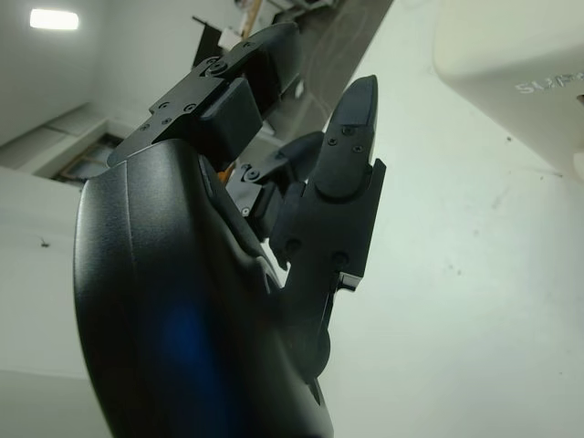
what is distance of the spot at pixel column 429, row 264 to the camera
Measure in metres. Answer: 0.213 metres
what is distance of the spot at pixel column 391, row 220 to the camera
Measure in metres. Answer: 0.260 metres
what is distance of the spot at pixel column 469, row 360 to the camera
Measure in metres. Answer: 0.171 metres
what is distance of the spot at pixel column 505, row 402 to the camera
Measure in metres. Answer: 0.148 metres
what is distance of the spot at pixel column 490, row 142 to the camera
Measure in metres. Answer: 0.197 metres
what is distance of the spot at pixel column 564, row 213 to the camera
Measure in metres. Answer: 0.149 metres
